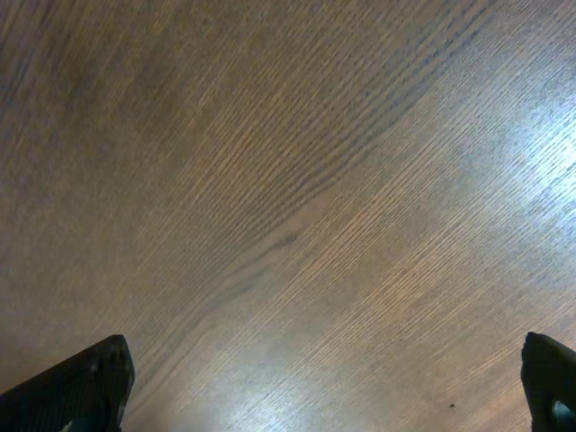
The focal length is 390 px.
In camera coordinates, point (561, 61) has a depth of 20 cm.
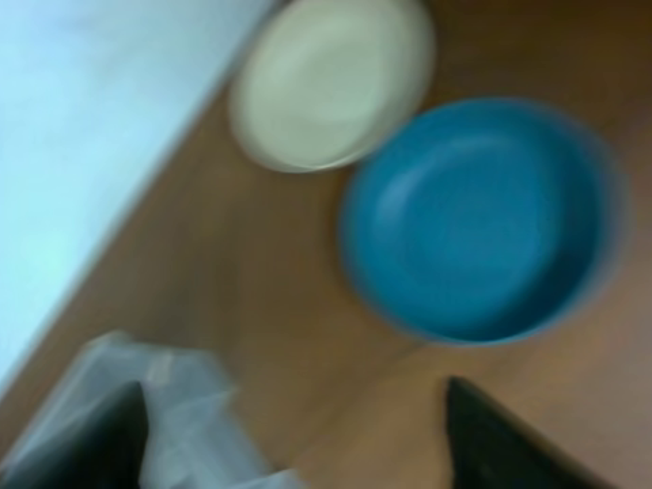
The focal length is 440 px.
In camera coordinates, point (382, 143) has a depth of 45 cm.
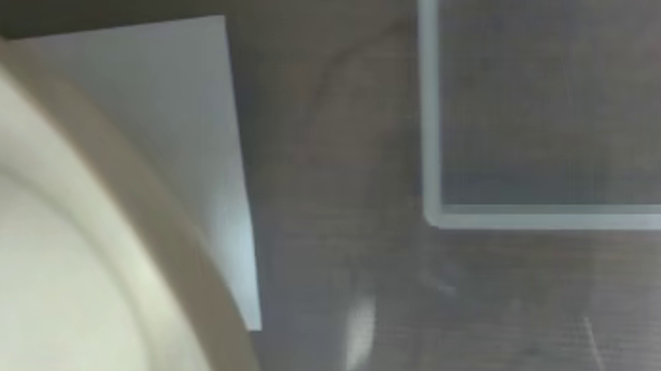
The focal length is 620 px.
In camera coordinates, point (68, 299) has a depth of 16 cm.
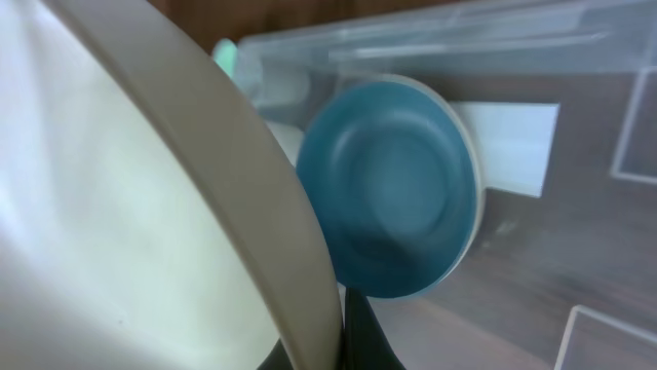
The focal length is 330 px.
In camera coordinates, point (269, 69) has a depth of 51 cm.
